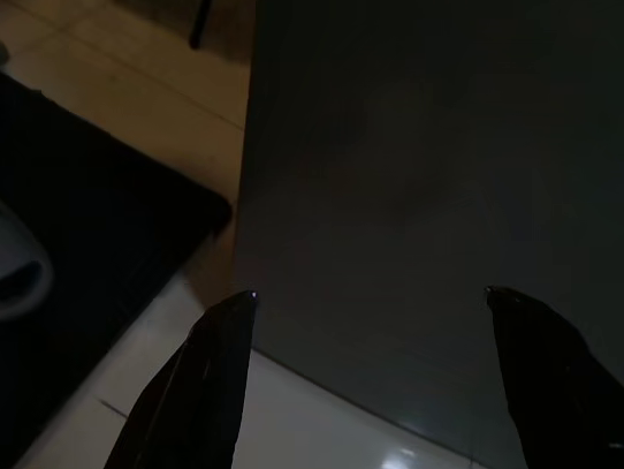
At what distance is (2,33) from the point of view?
89.4 cm

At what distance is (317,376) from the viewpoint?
0.643 meters

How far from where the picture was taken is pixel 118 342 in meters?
0.646

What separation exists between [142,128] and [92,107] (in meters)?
0.095

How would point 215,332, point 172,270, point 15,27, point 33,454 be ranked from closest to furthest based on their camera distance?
point 215,332
point 33,454
point 172,270
point 15,27

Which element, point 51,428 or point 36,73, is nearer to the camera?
point 51,428

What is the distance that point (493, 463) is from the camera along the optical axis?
623mm

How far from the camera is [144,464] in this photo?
0.222 ft

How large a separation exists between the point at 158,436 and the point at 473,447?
0.640m

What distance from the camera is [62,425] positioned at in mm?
580

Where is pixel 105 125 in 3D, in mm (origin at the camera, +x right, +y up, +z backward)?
(-371, 197, -851)

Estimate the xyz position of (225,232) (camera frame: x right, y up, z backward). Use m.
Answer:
(-0.146, 0.004, -0.800)

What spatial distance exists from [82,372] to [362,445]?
1.238 ft

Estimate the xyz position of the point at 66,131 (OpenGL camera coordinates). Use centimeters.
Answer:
(-42.9, 18.0, -83.0)

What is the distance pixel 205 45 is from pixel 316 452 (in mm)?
828

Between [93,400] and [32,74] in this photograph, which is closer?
[93,400]

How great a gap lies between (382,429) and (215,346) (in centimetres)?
63.0

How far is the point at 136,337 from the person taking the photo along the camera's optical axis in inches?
25.84

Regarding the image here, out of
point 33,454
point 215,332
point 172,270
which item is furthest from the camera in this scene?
point 172,270

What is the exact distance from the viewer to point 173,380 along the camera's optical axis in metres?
0.078

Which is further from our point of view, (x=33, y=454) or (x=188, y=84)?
(x=188, y=84)

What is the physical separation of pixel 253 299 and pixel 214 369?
3.4 cm

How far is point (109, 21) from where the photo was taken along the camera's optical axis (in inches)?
38.55
